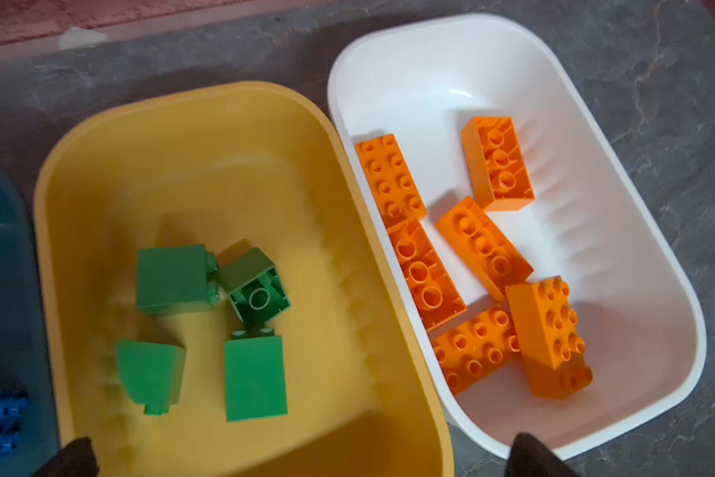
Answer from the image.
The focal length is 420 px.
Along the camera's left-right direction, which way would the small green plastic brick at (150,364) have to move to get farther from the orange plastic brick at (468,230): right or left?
left
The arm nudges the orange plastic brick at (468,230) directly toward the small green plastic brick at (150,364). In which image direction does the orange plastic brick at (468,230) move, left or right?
left
